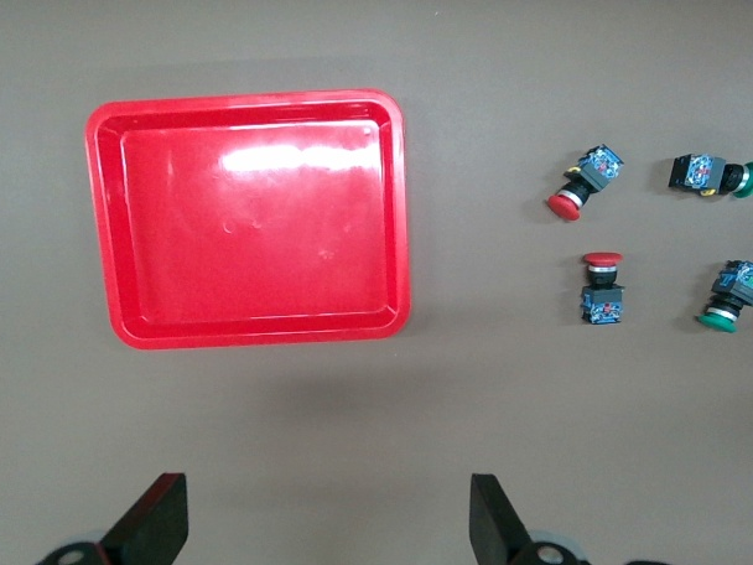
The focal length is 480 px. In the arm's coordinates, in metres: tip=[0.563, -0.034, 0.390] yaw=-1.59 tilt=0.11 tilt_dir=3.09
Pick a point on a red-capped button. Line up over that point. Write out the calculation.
Red-capped button: pixel (559, 203)
Where the gripper would land: (352, 289)
Gap right in the picture ~ 0.222 m
Gap up in the picture ~ 0.093 m
Picture right, in the arm's axes = (cos(yaw), sin(yaw)) = (cos(-1.59), sin(-1.59)) = (-0.019, -1.000)
Picture up, in the arm's axes = (-sin(yaw), cos(yaw)) = (1.000, -0.019)
Move = gap right * picture right + gap up * picture up = 0.222 * (-0.019, -1.000) + 0.093 * (1.000, -0.019) = (0.089, -0.224) m
Target = tip + move = (0.563, -0.034) + (0.089, -0.224) = (0.652, -0.258) m
Length of the move = sqrt(0.089**2 + (-0.224)**2) = 0.241 m
Lined up before moving (within 0.02 m)? 0.241 >= 0.02, so no
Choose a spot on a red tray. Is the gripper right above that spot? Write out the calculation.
Red tray: pixel (250, 211)
Where the gripper would land: (352, 289)
Gap right in the picture ~ -0.112 m
Gap up in the picture ~ 0.091 m
Picture right, in the arm's axes = (cos(yaw), sin(yaw)) = (cos(-1.59), sin(-1.59)) = (-0.019, -1.000)
Picture up, in the arm's axes = (-sin(yaw), cos(yaw)) = (1.000, -0.019)
Move = gap right * picture right + gap up * picture up = -0.112 * (-0.019, -1.000) + 0.091 * (1.000, -0.019) = (0.093, 0.110) m
Target = tip + move = (0.563, -0.034) + (0.093, 0.110) = (0.656, 0.076) m
Length of the move = sqrt(0.093**2 + 0.110**2) = 0.144 m
Lined up (within 0.02 m)? 0.144 >= 0.02, so no
